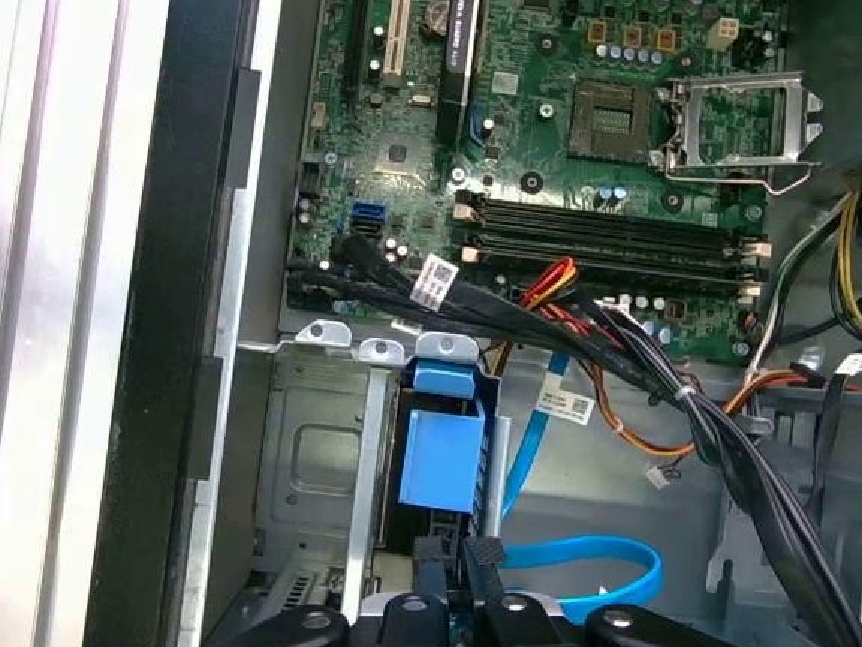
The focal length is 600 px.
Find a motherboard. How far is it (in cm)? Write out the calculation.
Position in the image: (599, 149)
Opposite edges: (310, 106), (763, 168)
Size in the image = sqrt((763 - 310)^2 + (168 - 106)^2) = 457 px
True size: about 23.4 cm
Depth = focal length * true size / size in the image = 600 * 23.4 / 457 = 30.7 cm
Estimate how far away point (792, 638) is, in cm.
26.6
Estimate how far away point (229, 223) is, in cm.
15.4
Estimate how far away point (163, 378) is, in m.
0.147
